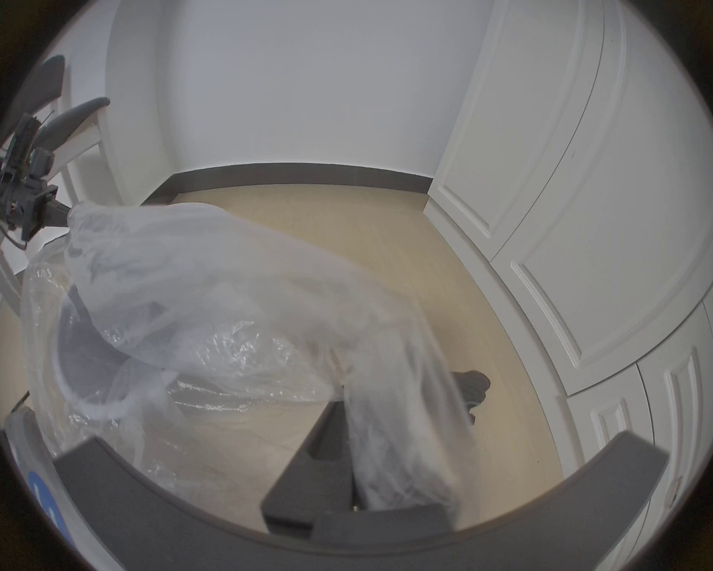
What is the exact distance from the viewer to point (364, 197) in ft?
2.517

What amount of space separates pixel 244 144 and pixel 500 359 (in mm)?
1079

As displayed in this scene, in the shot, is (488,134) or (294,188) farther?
(294,188)

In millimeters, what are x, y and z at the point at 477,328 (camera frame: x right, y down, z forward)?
(310, 106, 441)

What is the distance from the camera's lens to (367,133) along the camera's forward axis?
2.127 feet

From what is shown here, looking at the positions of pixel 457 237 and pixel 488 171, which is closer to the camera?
pixel 488 171

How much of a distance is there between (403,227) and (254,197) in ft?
1.877

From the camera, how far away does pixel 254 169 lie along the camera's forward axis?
2.131ft

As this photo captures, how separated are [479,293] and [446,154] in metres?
0.498

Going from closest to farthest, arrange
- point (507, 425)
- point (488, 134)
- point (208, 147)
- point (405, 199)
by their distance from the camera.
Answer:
point (507, 425) < point (488, 134) < point (208, 147) < point (405, 199)

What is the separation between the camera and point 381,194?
814 millimetres

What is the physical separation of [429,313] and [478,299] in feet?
0.645

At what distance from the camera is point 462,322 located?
44.5cm

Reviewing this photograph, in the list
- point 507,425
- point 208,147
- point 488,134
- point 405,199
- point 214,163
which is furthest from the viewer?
point 405,199

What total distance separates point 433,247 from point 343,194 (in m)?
0.423

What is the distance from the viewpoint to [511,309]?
16.71 inches

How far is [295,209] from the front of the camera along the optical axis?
2.040ft

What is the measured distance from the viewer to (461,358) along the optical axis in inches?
14.93

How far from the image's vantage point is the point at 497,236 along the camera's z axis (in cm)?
44.6

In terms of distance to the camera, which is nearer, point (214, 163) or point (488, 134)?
point (488, 134)

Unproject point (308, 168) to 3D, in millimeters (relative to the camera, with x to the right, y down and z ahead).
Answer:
(-200, -490, 714)

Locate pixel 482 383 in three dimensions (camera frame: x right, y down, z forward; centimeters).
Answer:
(17.3, 13.3, 21.8)

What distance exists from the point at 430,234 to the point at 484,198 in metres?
0.240
